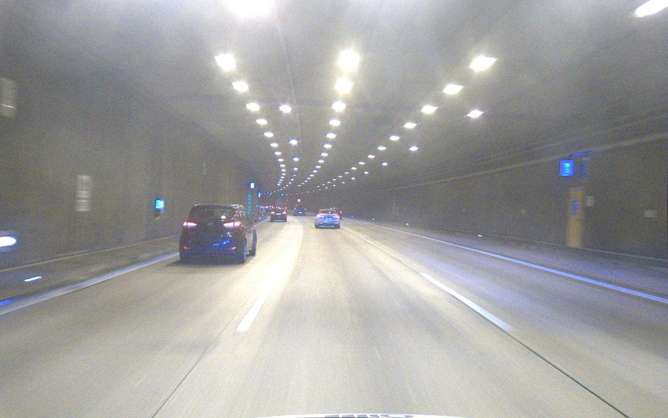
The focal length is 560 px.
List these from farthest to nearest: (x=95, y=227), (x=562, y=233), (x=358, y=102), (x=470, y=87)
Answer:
(x=562, y=233)
(x=358, y=102)
(x=470, y=87)
(x=95, y=227)

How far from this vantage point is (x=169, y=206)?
23362 mm

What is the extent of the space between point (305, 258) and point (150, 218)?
6.90 meters

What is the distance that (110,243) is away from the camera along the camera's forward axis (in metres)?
16.6

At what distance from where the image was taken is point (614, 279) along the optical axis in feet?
41.4

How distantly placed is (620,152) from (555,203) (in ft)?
16.5

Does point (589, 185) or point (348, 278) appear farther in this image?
point (589, 185)

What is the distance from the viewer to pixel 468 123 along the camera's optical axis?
75.7ft

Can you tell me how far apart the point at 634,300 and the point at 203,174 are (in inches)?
962

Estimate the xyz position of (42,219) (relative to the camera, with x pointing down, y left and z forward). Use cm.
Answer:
(30, 659, 1246)

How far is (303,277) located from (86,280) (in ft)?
15.0

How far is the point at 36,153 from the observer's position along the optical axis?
39.8 feet

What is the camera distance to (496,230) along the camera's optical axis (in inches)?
1215

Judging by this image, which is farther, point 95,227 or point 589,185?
point 589,185

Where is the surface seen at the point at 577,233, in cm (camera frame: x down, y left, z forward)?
(103, -912, 2149)

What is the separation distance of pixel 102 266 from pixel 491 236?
21.0 metres

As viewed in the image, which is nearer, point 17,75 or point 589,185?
point 17,75

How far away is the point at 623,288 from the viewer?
11.1m

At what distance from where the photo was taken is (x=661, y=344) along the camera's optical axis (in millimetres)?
6409

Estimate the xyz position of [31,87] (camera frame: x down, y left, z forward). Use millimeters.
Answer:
(-2361, 6458, 11762)

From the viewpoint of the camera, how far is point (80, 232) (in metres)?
14.5

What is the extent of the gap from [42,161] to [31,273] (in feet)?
7.94

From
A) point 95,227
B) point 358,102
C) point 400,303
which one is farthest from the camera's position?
point 358,102
